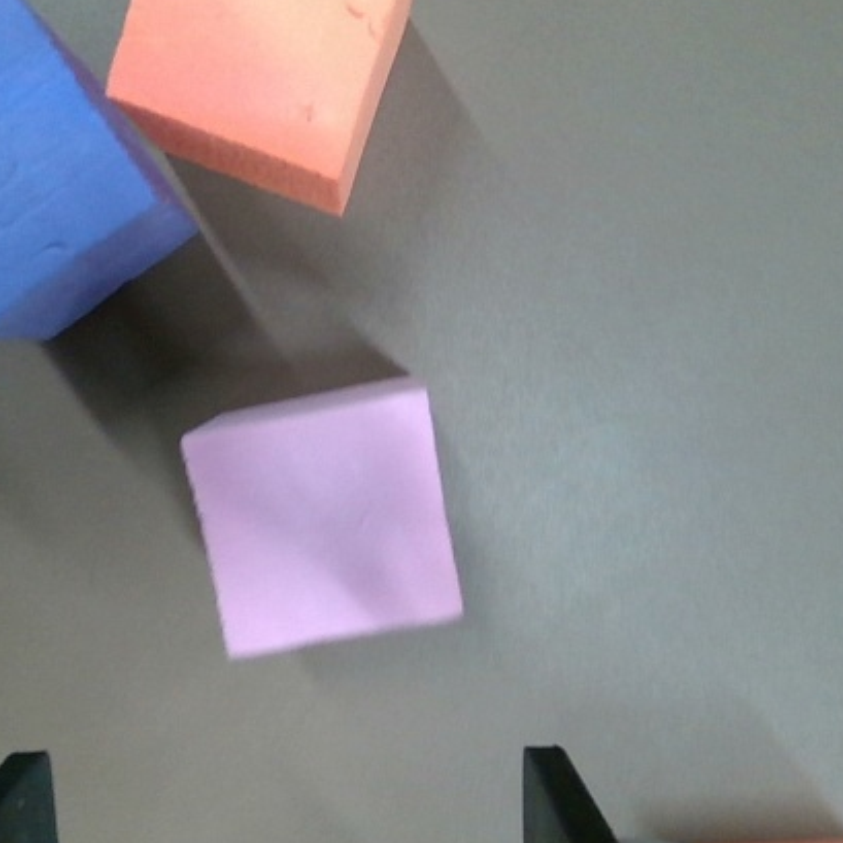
sideways move needed to align with the low block at (318,489)?

right by 5mm

Please give the horizontal and the vertical move that line up the jaws with the orange block at (252,75).
[1] left by 10mm, up by 149mm
[2] left by 10mm, down by 149mm

[1]

Looking at this wrist-camera photo, should the end effector go up or down to be pointed right at the low block at (318,489)?
[1] down
[2] up

[2]

Given the gripper's current pointing direction, how far ahead of the fingertips is the orange block at (252,75)?
[1] 11mm
[2] 39mm
[3] 21mm
[4] 71mm

[2]

